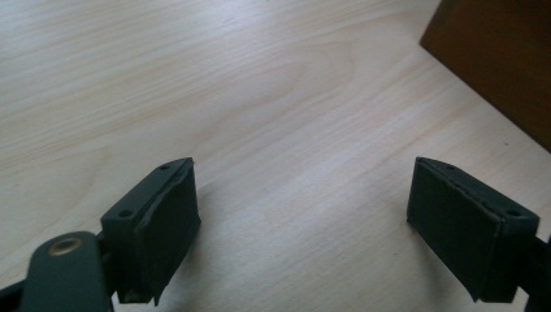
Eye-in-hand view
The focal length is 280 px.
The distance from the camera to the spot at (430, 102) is 132 mm.
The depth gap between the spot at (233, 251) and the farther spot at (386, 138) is 23 mm.
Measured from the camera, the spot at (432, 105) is 131 mm away.
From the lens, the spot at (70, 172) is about 114 mm away.
